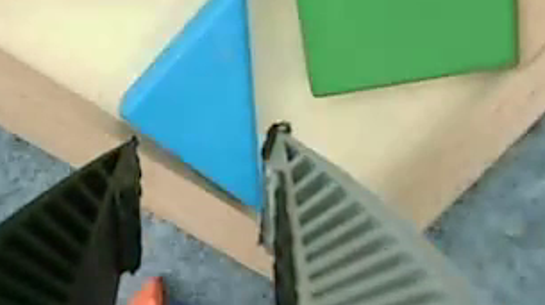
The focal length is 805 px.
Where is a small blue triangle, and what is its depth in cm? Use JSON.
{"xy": [202, 92], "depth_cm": 14.3}
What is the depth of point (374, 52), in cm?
13.8
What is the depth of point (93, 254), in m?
0.106
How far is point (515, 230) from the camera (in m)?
0.164
